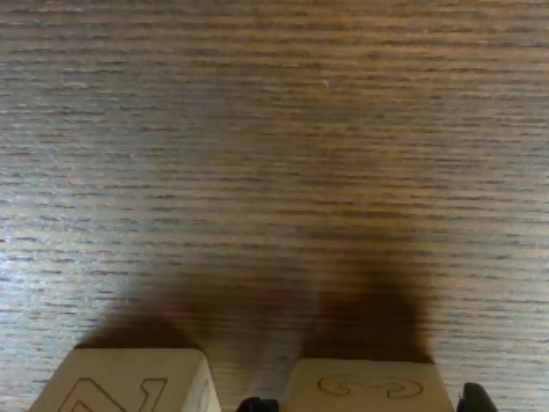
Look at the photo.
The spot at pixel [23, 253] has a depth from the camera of 0.11m.
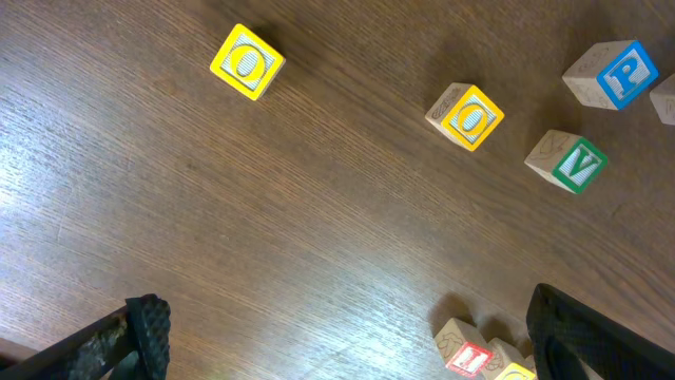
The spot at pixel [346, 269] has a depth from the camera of 0.28m.
